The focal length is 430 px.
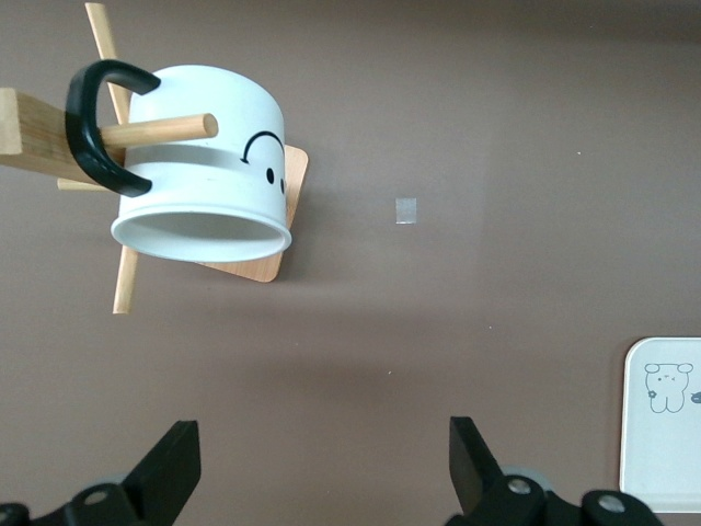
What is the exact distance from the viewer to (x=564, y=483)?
20.72 inches

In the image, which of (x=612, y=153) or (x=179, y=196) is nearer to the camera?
(x=179, y=196)

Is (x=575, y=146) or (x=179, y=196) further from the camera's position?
(x=575, y=146)

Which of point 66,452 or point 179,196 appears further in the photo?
point 66,452

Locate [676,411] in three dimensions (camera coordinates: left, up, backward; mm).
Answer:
(-400, -178, -522)

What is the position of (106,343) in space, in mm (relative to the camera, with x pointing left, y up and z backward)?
(298, -91, -508)

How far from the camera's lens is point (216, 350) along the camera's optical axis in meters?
0.51

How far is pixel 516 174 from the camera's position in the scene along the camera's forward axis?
50.3 cm

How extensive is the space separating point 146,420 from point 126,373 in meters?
0.06

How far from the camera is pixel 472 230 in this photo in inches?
19.93

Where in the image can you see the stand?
[264, 264]

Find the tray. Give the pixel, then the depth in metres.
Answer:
(663, 416), 0.522 metres

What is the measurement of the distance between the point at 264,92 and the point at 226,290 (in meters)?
0.31

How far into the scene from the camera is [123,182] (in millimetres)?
193

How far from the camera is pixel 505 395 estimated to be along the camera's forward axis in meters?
0.52

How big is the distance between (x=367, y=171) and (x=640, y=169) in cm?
32.7

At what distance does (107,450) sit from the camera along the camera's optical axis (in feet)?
1.69

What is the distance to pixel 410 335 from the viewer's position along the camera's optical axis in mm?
513

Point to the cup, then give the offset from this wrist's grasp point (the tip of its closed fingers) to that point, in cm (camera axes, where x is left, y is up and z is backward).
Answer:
[209, 164], offset (6.0, 11.3, -4.3)

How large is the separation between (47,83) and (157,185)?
424 mm
